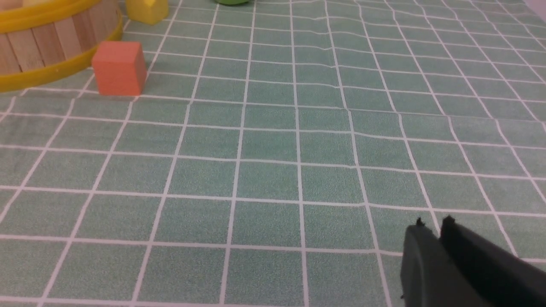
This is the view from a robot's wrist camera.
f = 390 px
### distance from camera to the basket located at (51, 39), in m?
0.34

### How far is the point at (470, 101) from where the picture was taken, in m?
0.39

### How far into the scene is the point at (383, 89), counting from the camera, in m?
0.40

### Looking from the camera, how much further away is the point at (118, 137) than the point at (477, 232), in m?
0.05

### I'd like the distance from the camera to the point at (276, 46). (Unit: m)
0.45

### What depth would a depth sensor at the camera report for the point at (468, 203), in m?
0.29

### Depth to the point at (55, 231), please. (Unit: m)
0.25

